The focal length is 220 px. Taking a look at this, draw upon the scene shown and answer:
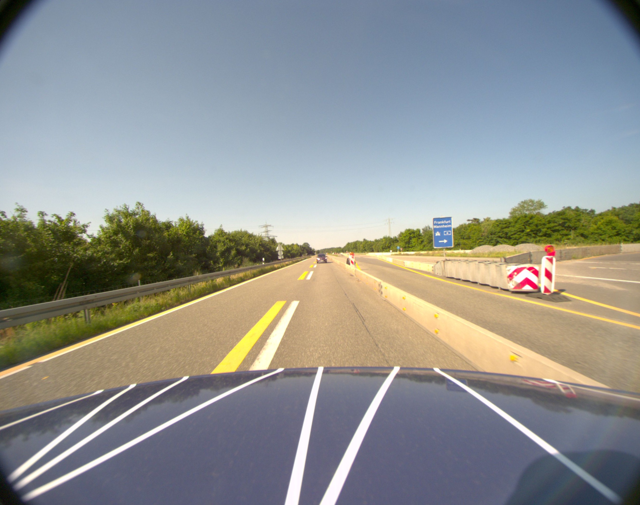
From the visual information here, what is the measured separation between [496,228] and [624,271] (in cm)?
5395

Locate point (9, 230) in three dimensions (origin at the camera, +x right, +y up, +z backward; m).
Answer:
(-11.08, 0.85, -7.99)

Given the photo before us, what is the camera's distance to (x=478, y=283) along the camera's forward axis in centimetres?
891

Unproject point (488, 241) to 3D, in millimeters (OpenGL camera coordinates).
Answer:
(40376, 3392, -54376)

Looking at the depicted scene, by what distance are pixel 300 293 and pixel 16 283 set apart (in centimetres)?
954

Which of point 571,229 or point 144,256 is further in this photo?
point 571,229

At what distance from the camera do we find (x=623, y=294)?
6516 mm

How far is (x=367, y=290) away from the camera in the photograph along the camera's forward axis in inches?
369

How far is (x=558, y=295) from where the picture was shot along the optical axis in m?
7.00

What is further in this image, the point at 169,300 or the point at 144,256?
the point at 144,256

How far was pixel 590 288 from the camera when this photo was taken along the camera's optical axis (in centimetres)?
753

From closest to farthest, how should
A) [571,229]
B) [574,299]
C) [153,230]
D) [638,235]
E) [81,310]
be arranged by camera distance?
[81,310] → [574,299] → [153,230] → [638,235] → [571,229]

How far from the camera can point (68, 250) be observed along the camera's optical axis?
28.3 feet

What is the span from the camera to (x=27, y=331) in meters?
4.05

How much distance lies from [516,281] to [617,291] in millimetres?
3137

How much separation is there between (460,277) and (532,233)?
57.1 meters

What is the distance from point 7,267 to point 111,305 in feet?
16.9

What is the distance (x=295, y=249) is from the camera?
78.4 metres

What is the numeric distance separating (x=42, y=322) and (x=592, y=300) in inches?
510

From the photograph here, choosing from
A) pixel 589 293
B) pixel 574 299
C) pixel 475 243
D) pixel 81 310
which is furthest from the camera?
pixel 475 243

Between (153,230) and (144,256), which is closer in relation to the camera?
(144,256)

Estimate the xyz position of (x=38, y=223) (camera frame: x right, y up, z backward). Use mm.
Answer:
(-11928, 1344, -9495)

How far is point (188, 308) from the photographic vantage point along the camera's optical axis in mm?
7392
